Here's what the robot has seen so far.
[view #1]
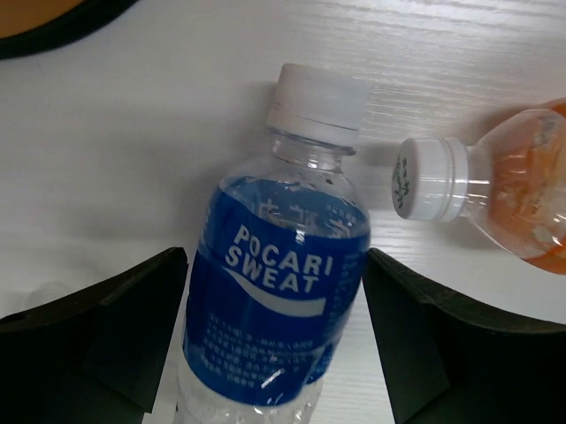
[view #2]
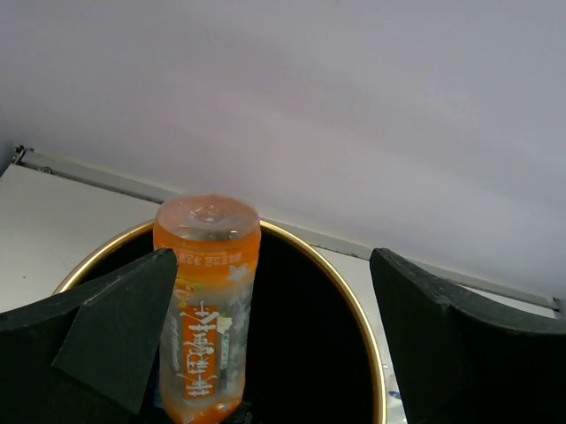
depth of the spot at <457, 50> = 14.1 inches
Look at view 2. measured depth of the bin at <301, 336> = 11.8 inches
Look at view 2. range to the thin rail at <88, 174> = 20.2 inches
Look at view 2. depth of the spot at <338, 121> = 17.3 inches
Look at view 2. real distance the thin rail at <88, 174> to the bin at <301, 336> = 16.2 inches
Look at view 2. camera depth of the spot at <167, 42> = 14.4 inches
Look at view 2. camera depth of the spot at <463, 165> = 19.3 inches
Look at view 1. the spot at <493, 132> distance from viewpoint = 5.0 inches
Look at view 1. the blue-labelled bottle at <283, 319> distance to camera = 4.2 inches
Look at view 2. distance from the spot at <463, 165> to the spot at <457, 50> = 7.1 inches
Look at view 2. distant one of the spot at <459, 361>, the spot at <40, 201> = The spot at <40, 201>
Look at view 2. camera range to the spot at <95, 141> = 19.2 inches
